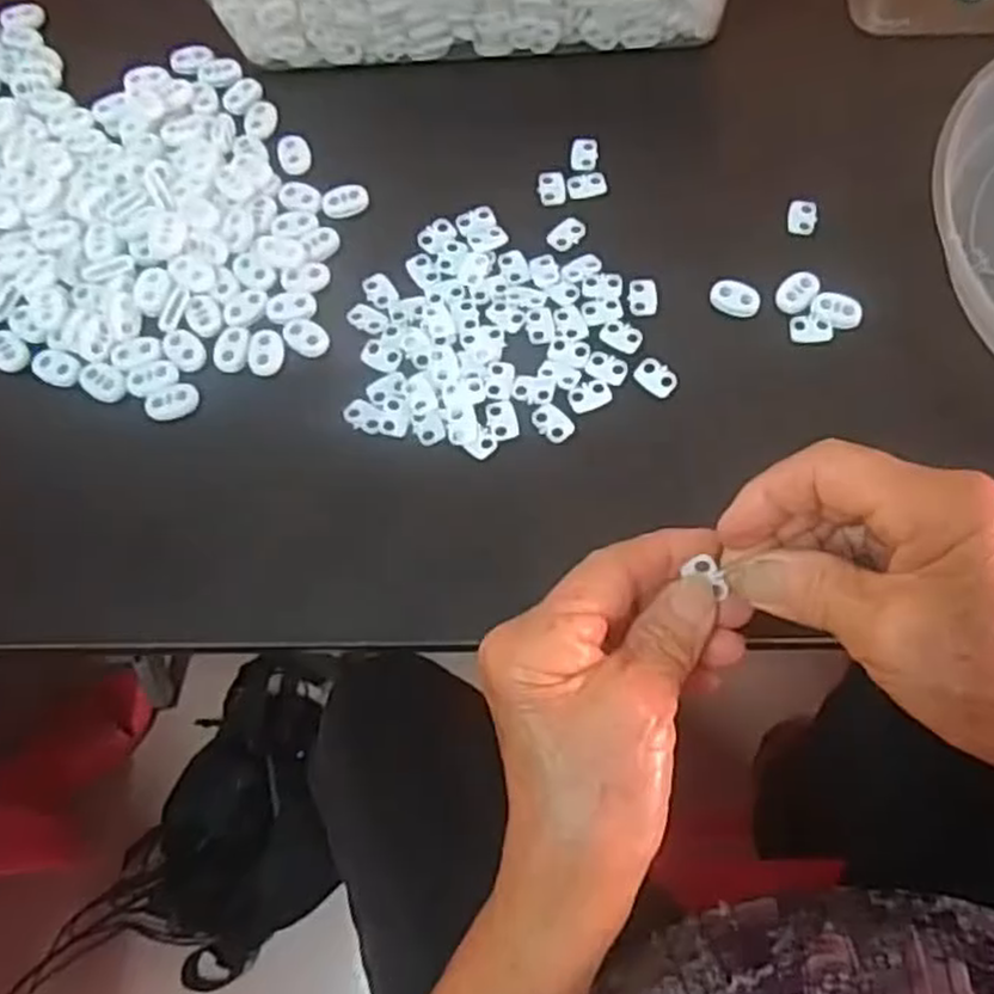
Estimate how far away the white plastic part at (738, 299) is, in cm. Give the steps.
Opposite edges: (709, 299), (761, 299)
Physical size ≈ 2.4 cm
Size in the image = 761 - 709 = 52 px
Focal length ≈ 870 px
Depth = focal length × physical size / size in the image = 870 × 2.4 / 52 = 40.2 cm
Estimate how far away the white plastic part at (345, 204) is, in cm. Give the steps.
Opposite edges: (321, 202), (369, 202)
Physical size ≈ 2.3 cm
Size in the image = 369 - 321 = 48 px
Depth = focal length × physical size / size in the image = 870 × 2.3 / 48 = 41.7 cm
